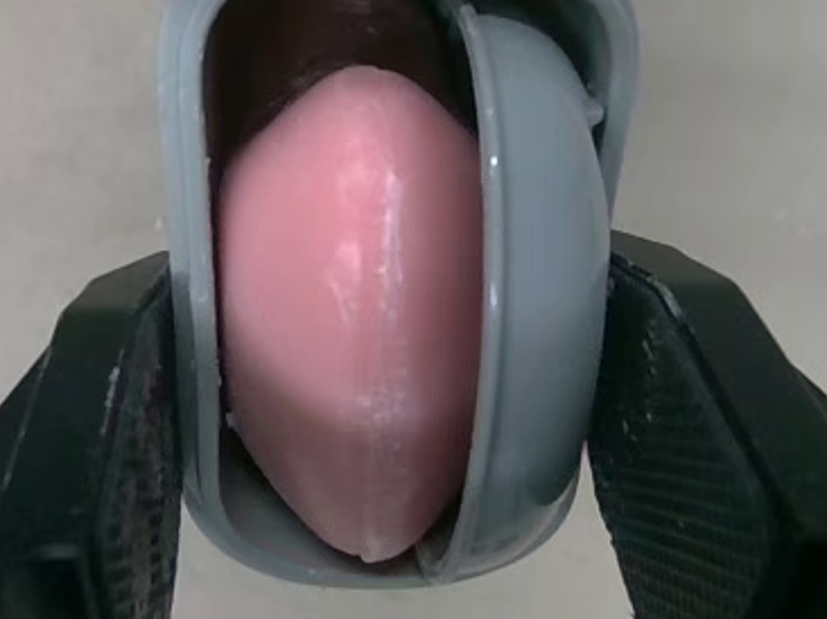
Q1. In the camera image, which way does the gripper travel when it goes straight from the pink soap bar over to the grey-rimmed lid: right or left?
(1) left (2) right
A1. (2) right

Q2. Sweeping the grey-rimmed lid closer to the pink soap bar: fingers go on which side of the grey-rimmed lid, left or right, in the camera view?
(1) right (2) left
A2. (1) right

